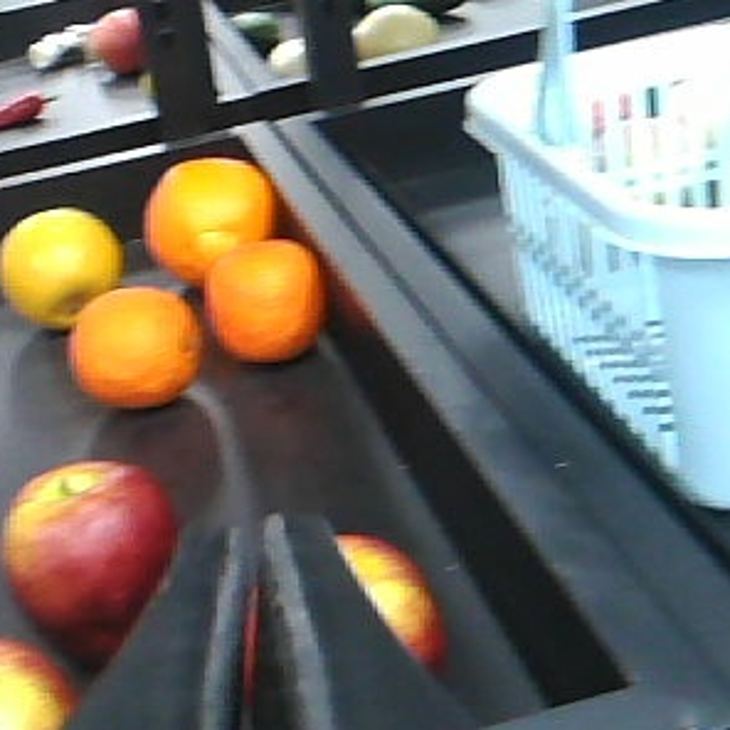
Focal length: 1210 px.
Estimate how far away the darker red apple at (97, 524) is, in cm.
49.9
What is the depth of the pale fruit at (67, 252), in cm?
85.3
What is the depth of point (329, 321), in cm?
76.9
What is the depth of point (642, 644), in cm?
38.8
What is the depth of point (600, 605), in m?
0.408
